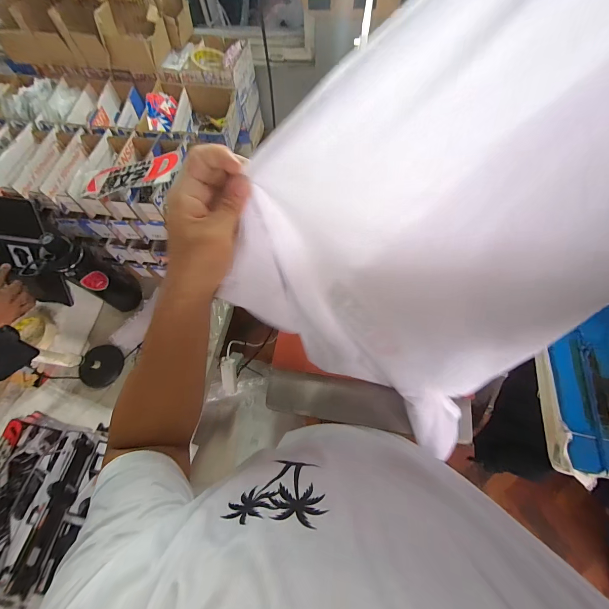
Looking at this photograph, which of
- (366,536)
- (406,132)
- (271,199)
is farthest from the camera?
(271,199)

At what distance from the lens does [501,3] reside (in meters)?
0.126

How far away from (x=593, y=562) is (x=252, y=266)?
5.855ft

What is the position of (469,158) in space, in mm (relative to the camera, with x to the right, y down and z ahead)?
(107, -95, 186)

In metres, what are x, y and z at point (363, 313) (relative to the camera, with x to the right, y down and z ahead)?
(0.076, 0.011, 0.372)

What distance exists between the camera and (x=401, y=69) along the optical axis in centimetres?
15.7

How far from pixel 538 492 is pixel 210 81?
6.209 feet

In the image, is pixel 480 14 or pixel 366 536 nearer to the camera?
pixel 480 14

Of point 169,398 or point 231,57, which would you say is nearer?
point 169,398

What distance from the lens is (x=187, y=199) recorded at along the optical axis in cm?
23.5

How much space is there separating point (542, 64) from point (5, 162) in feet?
3.054

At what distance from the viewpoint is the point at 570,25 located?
4.98 inches

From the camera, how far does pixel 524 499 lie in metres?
1.237

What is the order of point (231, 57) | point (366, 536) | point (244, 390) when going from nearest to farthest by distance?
1. point (366, 536)
2. point (231, 57)
3. point (244, 390)

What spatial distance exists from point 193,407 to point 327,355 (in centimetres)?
23.7

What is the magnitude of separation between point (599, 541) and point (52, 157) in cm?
219.0

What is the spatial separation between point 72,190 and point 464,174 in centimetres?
69.8

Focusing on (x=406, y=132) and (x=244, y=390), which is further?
(x=244, y=390)

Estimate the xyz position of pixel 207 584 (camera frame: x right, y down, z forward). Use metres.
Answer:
(-0.059, 0.172, 0.176)

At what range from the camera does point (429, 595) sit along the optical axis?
6.70 inches

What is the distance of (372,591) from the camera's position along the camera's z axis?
0.574ft

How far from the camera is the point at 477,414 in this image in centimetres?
111.2

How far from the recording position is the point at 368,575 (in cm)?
18.3
